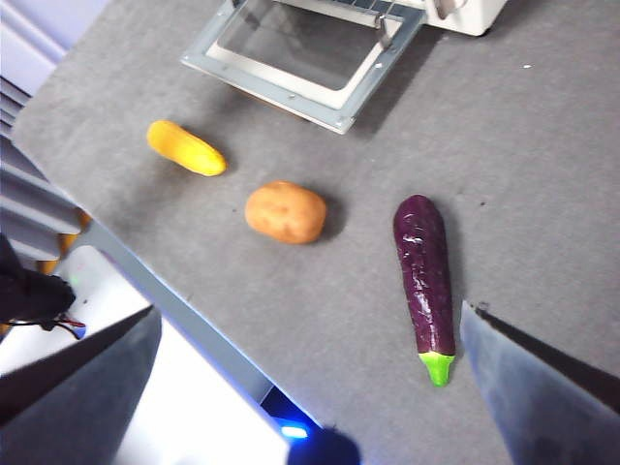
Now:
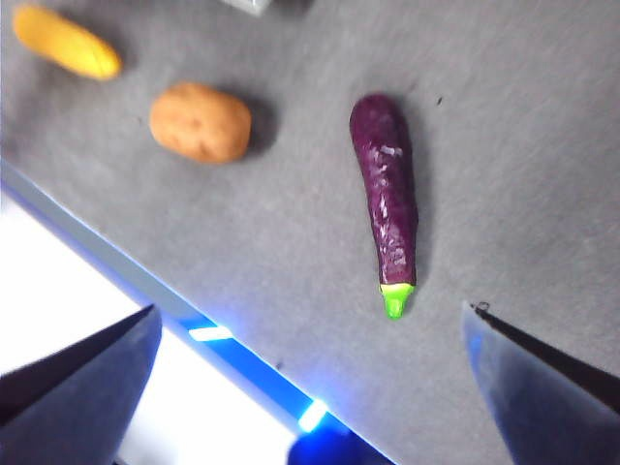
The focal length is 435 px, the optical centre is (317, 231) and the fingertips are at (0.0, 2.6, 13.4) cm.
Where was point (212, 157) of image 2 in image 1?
[293, 237]
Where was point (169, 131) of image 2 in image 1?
[261, 215]
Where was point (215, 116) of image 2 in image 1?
[299, 205]
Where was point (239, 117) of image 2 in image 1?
[317, 207]
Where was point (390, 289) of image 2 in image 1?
[429, 356]
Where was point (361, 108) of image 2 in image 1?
[408, 205]
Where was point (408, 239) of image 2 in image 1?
[448, 313]
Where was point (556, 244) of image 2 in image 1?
[588, 326]
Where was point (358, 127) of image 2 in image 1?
[404, 219]
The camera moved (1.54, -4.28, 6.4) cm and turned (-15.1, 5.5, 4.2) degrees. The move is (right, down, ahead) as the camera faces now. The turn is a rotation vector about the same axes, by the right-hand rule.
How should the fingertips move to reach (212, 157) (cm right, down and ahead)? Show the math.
Match in image 1: (293, 237)
Lens distortion: small
Corrected for the turn = (293, 237) rotated by (15.1, -5.5, -4.2) degrees = (245, 123)
Parallax in y = 123 − 157 = -34 px
Pixels from centre = 123 − 231 = -108 px
Depth = (focal length × move down − pixels from centre × move ahead) ÷ parallax = (435 × (-4.28) − (-108) × 6.4) ÷ (-34) = (-1861.8 − (-691.2)) ÷ (-34) = -1170.6 ÷ (-34) = 34.4 cm
Right of the camera = (x − centre x) × depth ÷ focal length = (212 − 317) × 34.4 ÷ 435 = -8.3 cm
Down from the camera = (y − centre y) × depth ÷ focal length = (157 − 231) × 34.4 ÷ 435 = -5.9 cm
Offset = (right, down, depth) − fingertips = (-8.3, -5.9, 34.4) − (0.0, 2.6, 13.4) = (-8.3, -8.5, 21.0) cm
Is that point where the fingertips would close? no
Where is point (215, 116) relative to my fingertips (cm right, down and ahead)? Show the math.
Match in image 1: (299, 205)
Lens distortion: small
Corrected for the turn = (299, 205) rotated by (15.1, -5.5, -4.2) degrees = (248, 88)
Parallax in x = 248 − 215 = 33 px
Pixels from centre = 248 − 317 = -69 px
Depth = (focal length × move right − pixels from centre × move ahead) ÷ parallax = (435 × 1.54 − (-69) × 6.4) ÷ 33 = (669.9 − (-441.6)) ÷ 33 = 1111.5 ÷ 33 = 33.7 cm
Right of the camera = (x − centre x) × depth ÷ focal length = (215 − 317) × 33.7 ÷ 435 = -7.9 cm
Down from the camera = (y − centre y) × depth ÷ focal length = (116 − 231) × 33.7 ÷ 435 = -8.9 cm
Offset = (right, down, depth) − fingertips = (-7.9, -8.9, 33.7) − (0.0, 2.6, 13.4) = (-7.9, -11.5, 20.3) cm
Is that point where the fingertips would close? no
